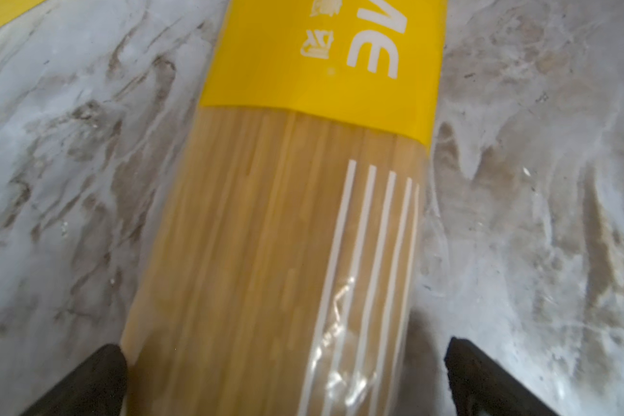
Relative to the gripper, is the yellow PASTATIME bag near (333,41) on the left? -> No
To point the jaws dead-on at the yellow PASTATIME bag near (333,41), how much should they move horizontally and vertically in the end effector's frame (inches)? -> right by 0.6 / up by 3.1
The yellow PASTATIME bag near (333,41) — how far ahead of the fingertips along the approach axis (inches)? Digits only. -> 1.6
